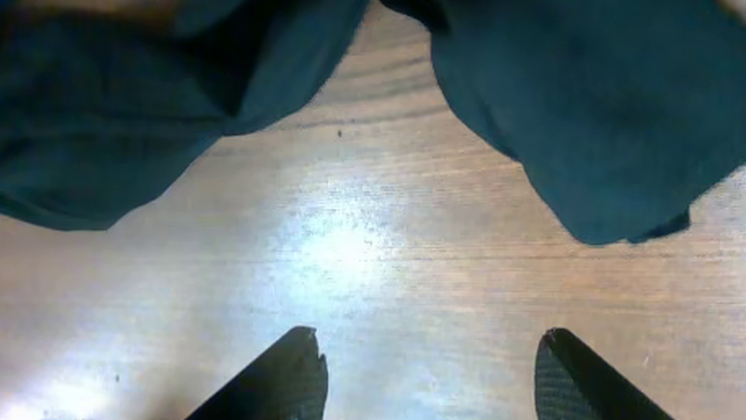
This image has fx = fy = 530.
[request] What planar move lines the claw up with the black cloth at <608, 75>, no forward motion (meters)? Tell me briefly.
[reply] 0.056 m to the right and 0.027 m up.
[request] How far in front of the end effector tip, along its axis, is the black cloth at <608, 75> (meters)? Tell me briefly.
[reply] Around 0.090 m to go.
